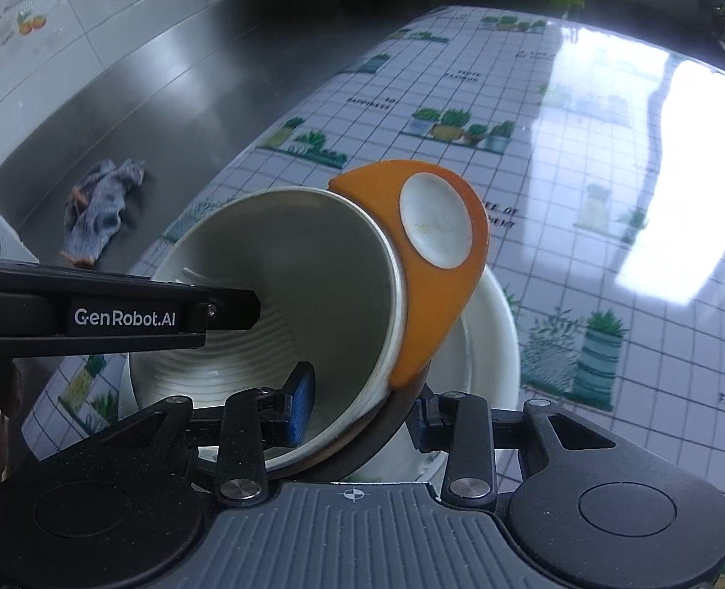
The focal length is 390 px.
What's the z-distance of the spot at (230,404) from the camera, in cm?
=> 9.0 cm
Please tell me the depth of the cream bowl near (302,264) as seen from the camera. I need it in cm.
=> 14.9 cm
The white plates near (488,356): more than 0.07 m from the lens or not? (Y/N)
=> Y
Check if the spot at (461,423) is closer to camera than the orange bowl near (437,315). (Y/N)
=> Y
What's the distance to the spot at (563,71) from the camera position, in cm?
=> 35.9 cm
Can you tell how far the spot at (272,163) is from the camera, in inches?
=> 13.2 in
